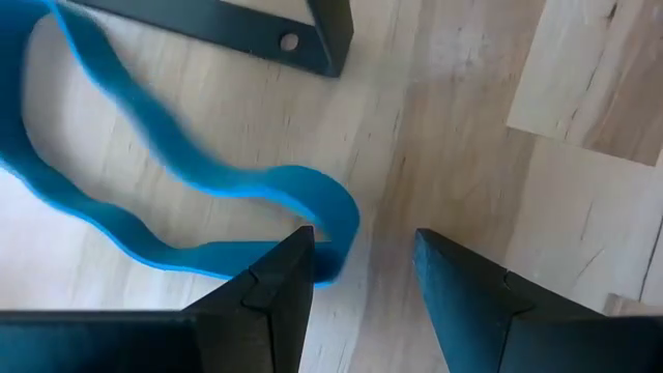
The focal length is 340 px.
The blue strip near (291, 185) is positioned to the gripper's left.
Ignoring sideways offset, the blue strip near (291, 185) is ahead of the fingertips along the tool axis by 0.3 inches.
